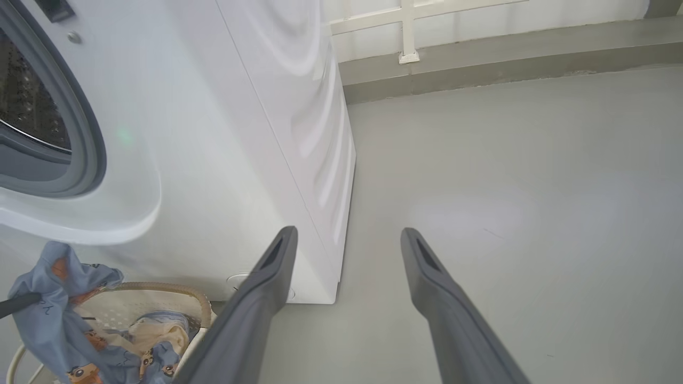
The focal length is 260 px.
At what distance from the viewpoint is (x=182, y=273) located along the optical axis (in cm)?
33.1

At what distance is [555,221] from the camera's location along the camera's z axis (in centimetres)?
38.6

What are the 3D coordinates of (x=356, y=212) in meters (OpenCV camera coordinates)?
(0.030, 0.040, 0.481)

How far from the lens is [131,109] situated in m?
0.167

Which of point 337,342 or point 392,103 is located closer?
point 337,342

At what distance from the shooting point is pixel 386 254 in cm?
41.3

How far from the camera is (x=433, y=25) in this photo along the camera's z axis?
70.7 centimetres

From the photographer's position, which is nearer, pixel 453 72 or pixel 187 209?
pixel 187 209

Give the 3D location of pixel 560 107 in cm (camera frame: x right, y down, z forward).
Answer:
(47.2, -18.0, 54.7)

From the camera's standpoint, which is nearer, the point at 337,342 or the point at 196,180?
the point at 196,180

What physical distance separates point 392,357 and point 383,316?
1.96 inches

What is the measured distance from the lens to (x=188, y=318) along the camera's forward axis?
353 millimetres

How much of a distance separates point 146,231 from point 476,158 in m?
0.531

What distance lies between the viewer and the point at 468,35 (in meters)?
0.720

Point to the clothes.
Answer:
(58, 325)

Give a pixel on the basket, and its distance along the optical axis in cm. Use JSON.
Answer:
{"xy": [165, 288], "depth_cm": 31.2}

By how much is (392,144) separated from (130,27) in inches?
19.92

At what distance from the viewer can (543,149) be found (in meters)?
0.482

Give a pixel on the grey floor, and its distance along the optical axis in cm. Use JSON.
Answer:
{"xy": [507, 186], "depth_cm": 44.5}

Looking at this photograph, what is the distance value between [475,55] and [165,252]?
773 millimetres
